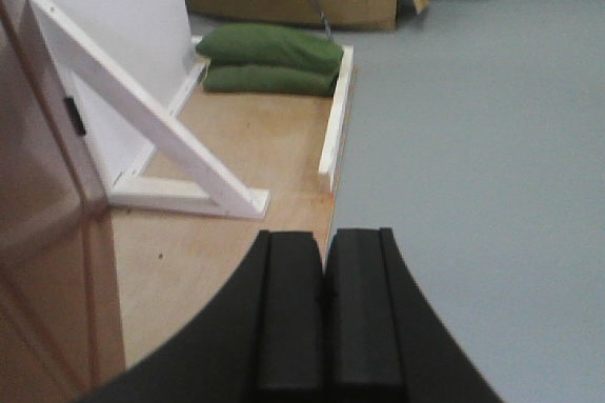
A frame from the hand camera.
Question: What would you say the width of the green sack at (x=235, y=43) is?
Options: 0.4 ft | 0.2 ft | 0.9 ft
Answer: 0.4 ft

Question: From the image, estimate how long the green sack at (x=235, y=43) really is.
Options: 2.4 ft | 0.6 ft | 1.5 ft | 0.9 ft
Answer: 1.5 ft

